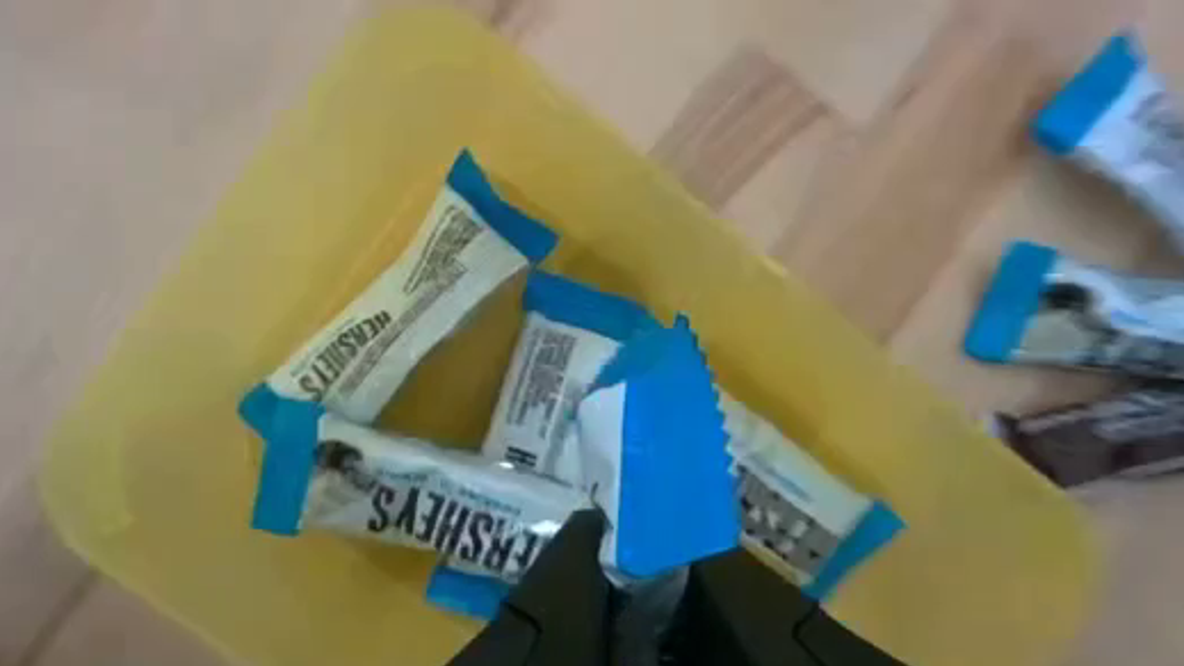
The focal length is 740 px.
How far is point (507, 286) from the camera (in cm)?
19.4
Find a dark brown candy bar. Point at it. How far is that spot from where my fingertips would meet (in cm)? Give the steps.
Where the fingertips would meet: pixel (638, 547), depth ≈ 11.0 cm
Dark brown candy bar: pixel (1134, 434), depth ≈ 20.8 cm
Forward = object depth − fingertip depth = 20.8 − 11.0 = 9.8 cm
Right of the fingertips ≈ 15.0 cm
Down from the fingertips ≈ -1.4 cm
Straight-line distance = √(forward² + right² + down²) = √(9.8² + 15.0² + (-1.4)²) = 18.0 cm
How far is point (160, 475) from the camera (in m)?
0.208
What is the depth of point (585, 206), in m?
0.207
